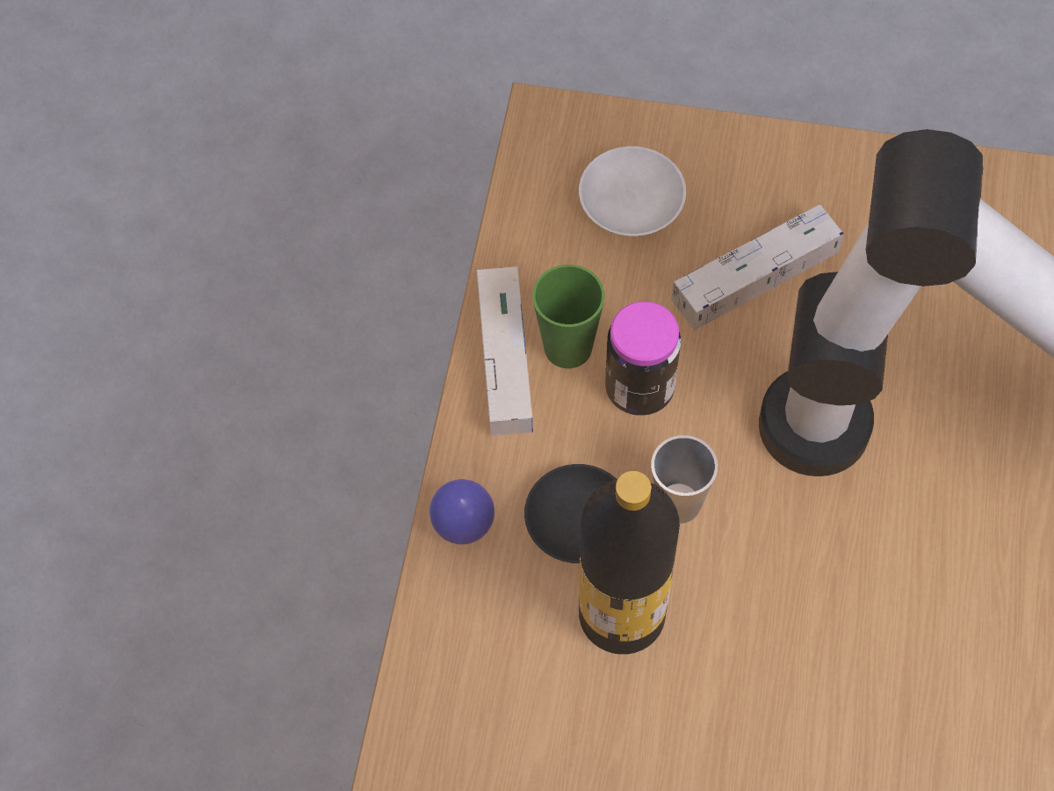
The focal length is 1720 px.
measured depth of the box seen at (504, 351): 1.8 meters
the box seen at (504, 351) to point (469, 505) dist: 0.2 meters
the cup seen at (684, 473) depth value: 1.8 meters
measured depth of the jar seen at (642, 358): 1.7 meters
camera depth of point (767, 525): 1.8 meters
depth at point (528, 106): 2.0 meters
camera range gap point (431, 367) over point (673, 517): 1.3 meters
